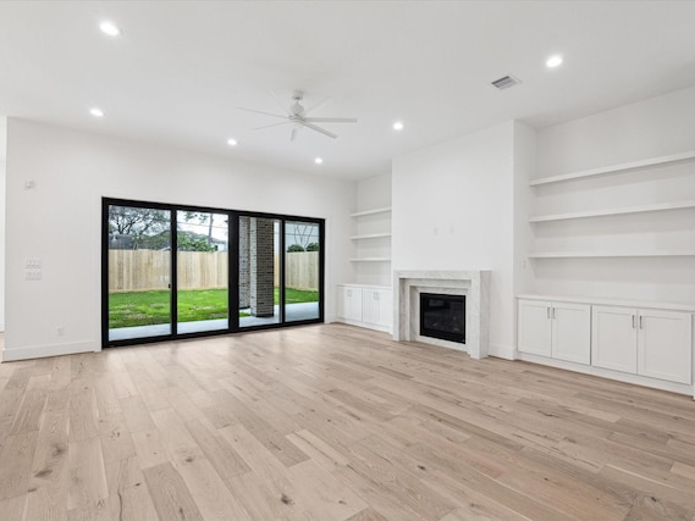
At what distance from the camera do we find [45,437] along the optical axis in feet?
8.44

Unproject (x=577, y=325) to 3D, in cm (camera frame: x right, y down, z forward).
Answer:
(267, 75, 419)

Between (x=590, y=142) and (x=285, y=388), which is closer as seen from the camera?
(x=285, y=388)

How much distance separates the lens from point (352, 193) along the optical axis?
8.17 metres

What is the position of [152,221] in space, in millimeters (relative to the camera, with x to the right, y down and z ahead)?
(-3166, -634, 5759)

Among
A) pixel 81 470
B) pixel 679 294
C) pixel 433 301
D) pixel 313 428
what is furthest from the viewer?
pixel 433 301

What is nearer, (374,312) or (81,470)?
(81,470)

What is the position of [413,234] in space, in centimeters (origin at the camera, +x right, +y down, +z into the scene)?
(112, -44, 609)

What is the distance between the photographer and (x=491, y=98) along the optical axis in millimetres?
4125

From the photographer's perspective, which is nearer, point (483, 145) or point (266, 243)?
point (483, 145)

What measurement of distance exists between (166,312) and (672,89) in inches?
289

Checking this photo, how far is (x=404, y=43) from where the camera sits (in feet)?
10.2

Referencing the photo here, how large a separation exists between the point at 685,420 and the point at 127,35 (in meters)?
5.54

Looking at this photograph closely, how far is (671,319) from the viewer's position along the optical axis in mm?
3562

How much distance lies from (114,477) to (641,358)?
469cm

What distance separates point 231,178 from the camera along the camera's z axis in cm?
644

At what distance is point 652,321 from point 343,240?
5421 mm

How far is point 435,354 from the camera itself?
5.04 m

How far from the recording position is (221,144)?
5.68 meters

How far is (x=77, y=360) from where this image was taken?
468 cm

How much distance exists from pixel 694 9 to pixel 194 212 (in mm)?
6343

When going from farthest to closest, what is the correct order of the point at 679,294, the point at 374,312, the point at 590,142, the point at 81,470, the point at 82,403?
the point at 374,312 → the point at 590,142 → the point at 679,294 → the point at 82,403 → the point at 81,470

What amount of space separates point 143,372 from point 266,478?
2796mm
